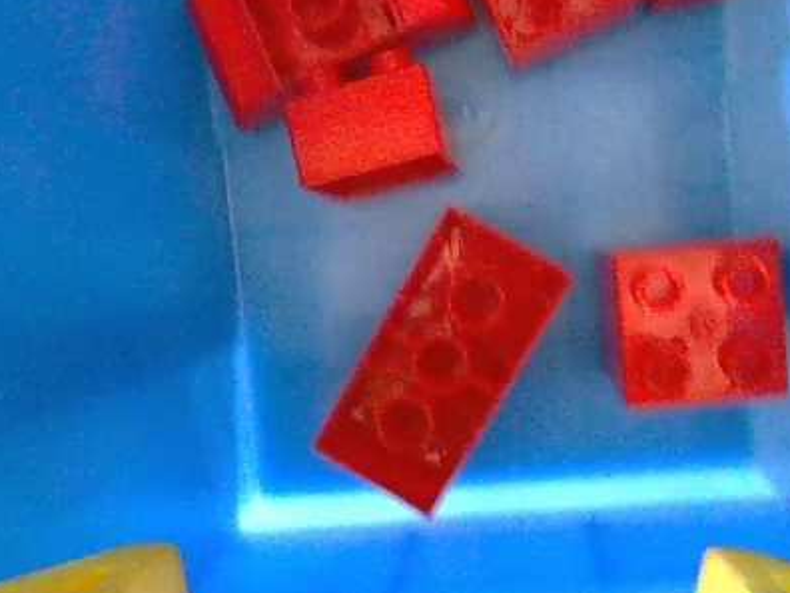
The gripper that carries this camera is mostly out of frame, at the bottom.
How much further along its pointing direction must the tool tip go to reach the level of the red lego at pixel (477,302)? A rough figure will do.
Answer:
3 inches.
